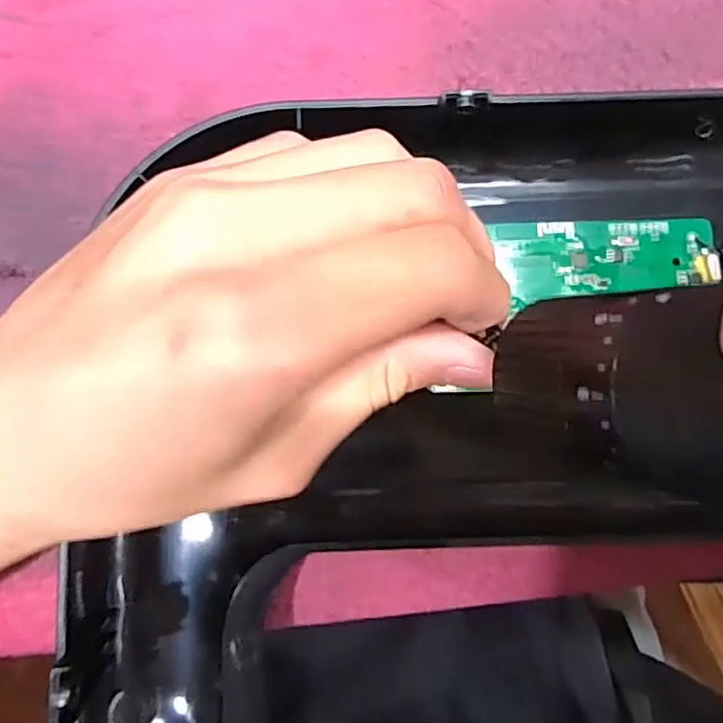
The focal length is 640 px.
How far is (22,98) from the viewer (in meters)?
0.23

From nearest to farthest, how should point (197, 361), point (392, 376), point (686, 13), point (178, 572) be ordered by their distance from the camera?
point (197, 361)
point (392, 376)
point (178, 572)
point (686, 13)

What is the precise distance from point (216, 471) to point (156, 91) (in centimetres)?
17.1

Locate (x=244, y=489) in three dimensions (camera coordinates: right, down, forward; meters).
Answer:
(-0.025, 0.026, 0.137)

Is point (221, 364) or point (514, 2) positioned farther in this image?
point (514, 2)

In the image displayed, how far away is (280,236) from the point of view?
0.368 ft

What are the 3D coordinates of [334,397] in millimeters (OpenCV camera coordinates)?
(-7, 7, 142)

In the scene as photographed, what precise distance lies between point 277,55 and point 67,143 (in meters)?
0.09

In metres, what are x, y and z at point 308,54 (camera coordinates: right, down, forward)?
(-0.022, -0.123, 0.238)

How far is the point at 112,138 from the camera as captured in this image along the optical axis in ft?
0.74

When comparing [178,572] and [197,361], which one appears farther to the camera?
[178,572]

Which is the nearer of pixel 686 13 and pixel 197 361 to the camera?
pixel 197 361

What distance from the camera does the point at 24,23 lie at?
225 mm

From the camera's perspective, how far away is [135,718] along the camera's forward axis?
21.6 cm

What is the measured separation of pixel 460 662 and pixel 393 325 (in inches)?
12.79

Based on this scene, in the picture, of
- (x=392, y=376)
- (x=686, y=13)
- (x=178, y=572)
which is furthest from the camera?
(x=686, y=13)

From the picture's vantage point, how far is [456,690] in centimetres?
38.6

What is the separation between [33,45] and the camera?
226 mm

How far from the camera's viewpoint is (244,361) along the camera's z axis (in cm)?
10.4

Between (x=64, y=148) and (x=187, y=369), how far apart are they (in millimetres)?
169

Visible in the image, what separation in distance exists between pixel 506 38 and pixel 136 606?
25.0 centimetres

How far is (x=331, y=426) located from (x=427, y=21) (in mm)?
182

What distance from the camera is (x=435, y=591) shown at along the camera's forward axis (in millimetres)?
240
